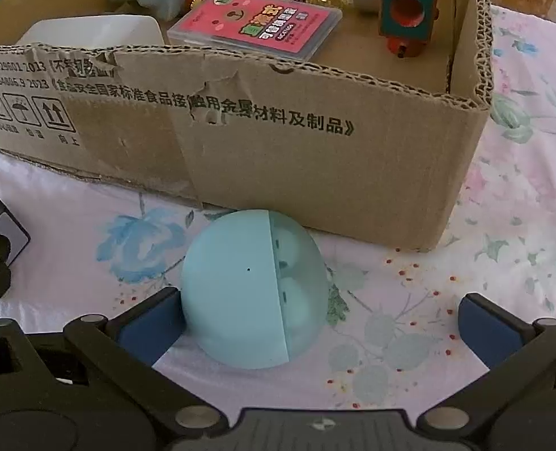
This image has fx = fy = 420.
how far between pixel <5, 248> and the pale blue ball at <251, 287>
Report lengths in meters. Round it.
0.12 metres
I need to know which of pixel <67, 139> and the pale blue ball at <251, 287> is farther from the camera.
Pixel <67, 139>
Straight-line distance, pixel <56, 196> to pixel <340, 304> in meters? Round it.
0.14 metres
